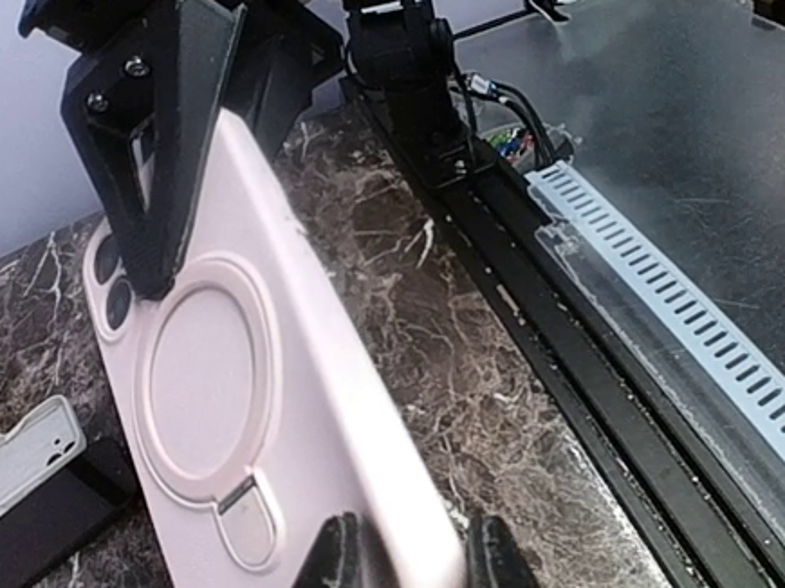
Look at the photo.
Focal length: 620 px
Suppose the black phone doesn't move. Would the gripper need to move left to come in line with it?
Yes.

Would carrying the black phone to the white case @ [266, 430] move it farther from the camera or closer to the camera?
Closer.

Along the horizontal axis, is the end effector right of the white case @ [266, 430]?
Yes.

